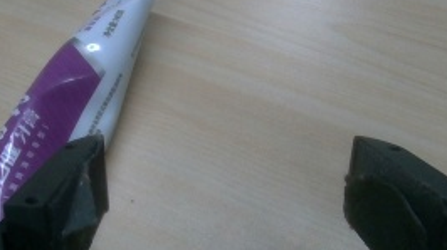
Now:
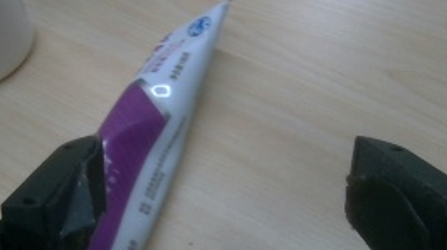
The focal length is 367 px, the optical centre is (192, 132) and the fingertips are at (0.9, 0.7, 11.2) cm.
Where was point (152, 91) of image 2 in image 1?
[85, 49]
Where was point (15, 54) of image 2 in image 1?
out of view
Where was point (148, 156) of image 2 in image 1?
[81, 112]
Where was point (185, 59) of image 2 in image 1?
[119, 16]
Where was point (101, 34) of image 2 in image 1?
[42, 9]
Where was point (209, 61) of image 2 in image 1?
[145, 19]
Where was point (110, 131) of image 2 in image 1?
[39, 88]
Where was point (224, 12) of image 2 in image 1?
out of view
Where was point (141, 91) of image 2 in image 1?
[75, 49]
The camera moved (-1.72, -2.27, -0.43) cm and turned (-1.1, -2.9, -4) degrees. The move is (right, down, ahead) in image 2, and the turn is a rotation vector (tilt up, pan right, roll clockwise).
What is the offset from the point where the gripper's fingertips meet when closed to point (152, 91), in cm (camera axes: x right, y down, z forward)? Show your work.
In image 1: (85, 49)
Lens distortion: small
Corrected for the turn = (85, 49) rotated by (1.1, 2.9, 4) degrees = (111, 36)
Shift in y = 36 − 91 = -55 px
Pixels from centre = 36 − 132 = -96 px
Depth = (focal length × move down − pixels from centre × move ahead) ÷ shift = (367 × (-2.27) − (-96) × (-0.43)) ÷ (-55) = (-833.09 − 41.28) ÷ (-55) = -874.37 ÷ (-55) = 15.9 cm
Right of the camera = (x − centre x) × depth ÷ focal length = (152 − 192) × 15.9 ÷ 367 = -1.7 cm
Down from the camera = (y − centre y) × depth ÷ focal length = (91 − 132) × 15.9 ÷ 367 = -1.8 cm
Offset = (right, down, depth) − fingertips = (-1.7, -1.8, 15.9) − (0.9, 0.7, 11.2) = (-2.6, -2.5, 4.7) cm
Is that point where the fingertips would close? no
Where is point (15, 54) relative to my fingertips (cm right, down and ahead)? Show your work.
In image 1: out of view, so can't triangulate
Depth ≈ 19.7 cm
Right of the camera = (x − centre x) × depth ÷ focal length = (15 − 192) × 19.7 ÷ 367 = -9.5 cm
Down from the camera = (y − centre y) × depth ÷ focal length = (54 − 132) × 19.7 ÷ 367 = -4.2 cm
Offset = (right, down, depth) − fingertips = (-9.5, -4.2, 19.7) − (0.9, 0.7, 11.2) = (-10.4, -4.9, 8.5) cm
Is that point where the fingertips would close? no
